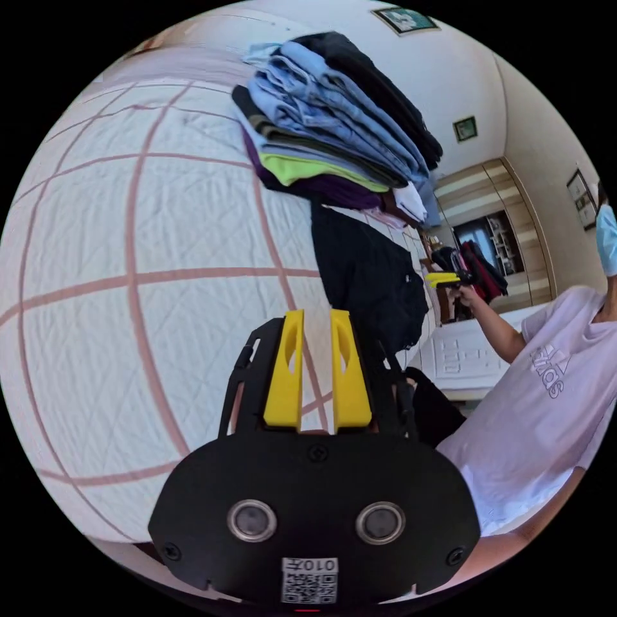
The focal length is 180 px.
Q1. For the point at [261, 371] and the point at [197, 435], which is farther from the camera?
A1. the point at [197, 435]

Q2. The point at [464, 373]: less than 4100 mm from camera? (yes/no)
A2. yes

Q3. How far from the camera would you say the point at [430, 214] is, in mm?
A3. roughly 3144 mm

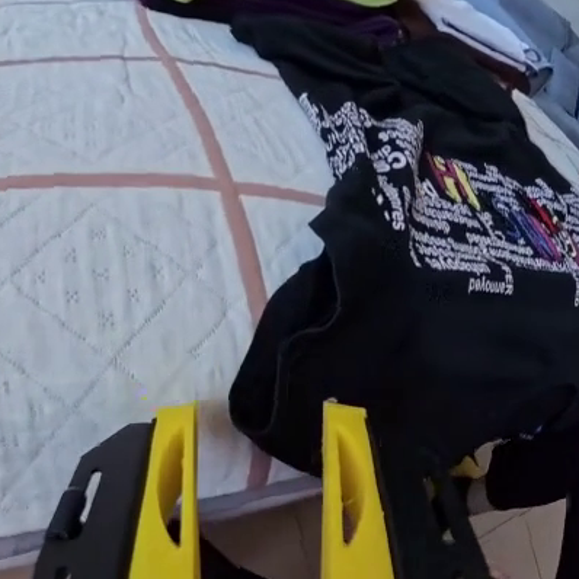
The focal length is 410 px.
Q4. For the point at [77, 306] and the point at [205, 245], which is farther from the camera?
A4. the point at [205, 245]

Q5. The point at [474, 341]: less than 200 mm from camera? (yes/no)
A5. no

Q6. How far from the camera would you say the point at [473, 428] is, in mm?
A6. roughly 367 mm

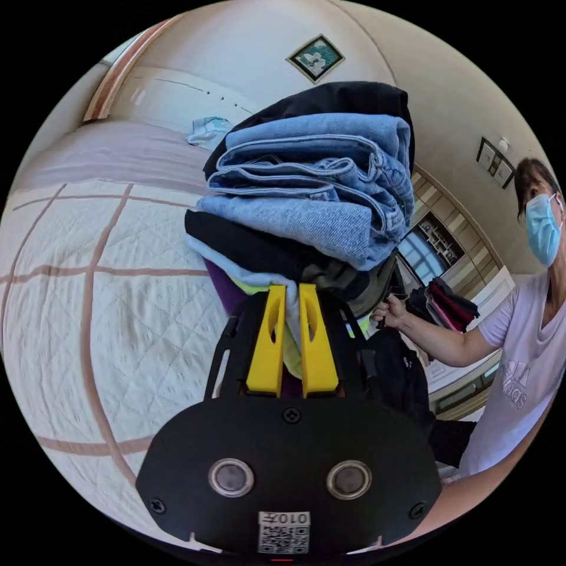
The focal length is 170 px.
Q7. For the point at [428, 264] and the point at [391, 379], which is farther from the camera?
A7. the point at [428, 264]

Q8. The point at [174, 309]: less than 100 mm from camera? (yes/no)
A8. no

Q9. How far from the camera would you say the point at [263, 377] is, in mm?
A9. roughly 65 mm

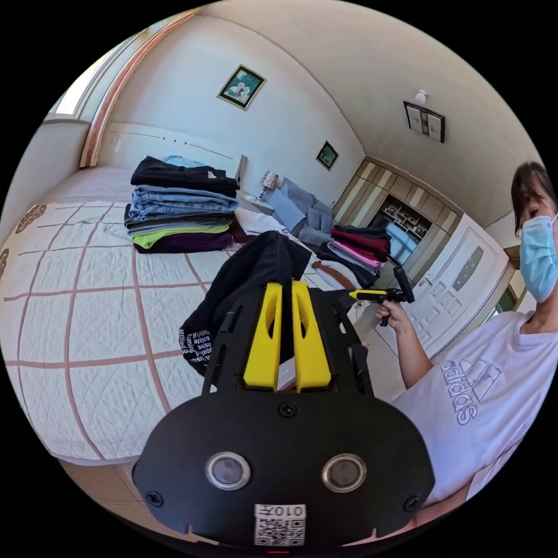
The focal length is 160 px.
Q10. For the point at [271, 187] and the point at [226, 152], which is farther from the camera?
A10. the point at [271, 187]

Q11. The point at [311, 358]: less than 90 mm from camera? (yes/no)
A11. yes

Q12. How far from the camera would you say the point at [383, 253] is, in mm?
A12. roughly 894 mm

